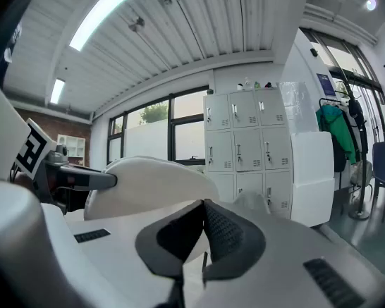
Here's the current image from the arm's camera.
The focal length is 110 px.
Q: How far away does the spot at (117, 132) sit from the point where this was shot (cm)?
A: 324.4
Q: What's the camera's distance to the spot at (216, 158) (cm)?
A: 112.9
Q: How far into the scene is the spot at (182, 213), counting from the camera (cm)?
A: 8.4
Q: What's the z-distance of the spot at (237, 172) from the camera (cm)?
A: 103.8
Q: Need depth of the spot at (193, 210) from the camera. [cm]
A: 9.3
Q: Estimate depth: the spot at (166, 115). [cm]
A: 244.5
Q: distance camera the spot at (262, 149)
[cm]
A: 94.5
